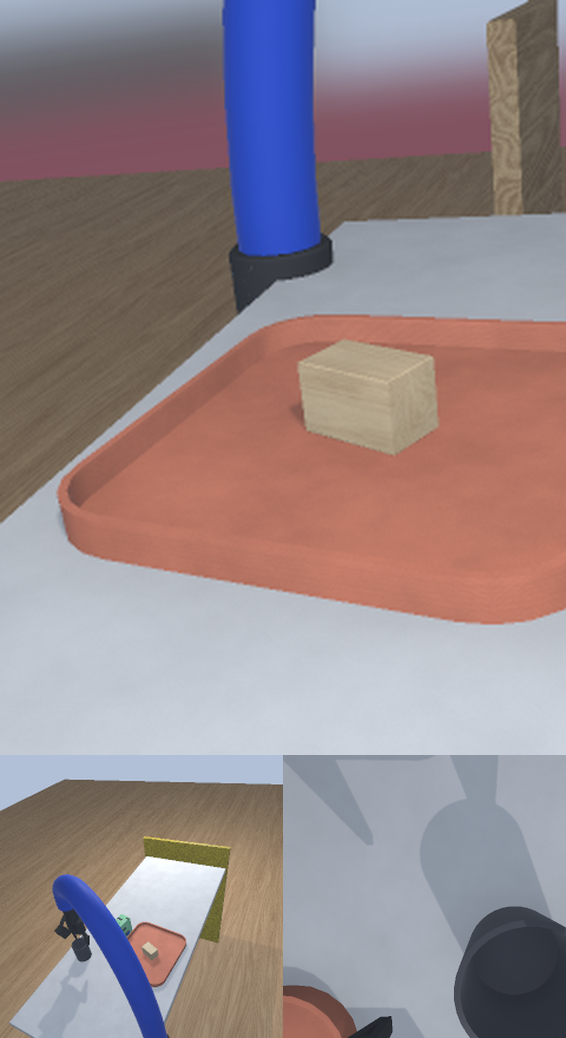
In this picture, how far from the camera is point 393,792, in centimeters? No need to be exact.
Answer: 21 centimetres
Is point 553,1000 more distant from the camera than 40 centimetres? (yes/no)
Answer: no
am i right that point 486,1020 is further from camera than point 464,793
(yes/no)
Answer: no
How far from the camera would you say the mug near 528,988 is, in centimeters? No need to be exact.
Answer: 19 centimetres
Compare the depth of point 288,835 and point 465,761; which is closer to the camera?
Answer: point 465,761
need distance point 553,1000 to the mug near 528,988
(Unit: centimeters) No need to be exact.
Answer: 3 centimetres
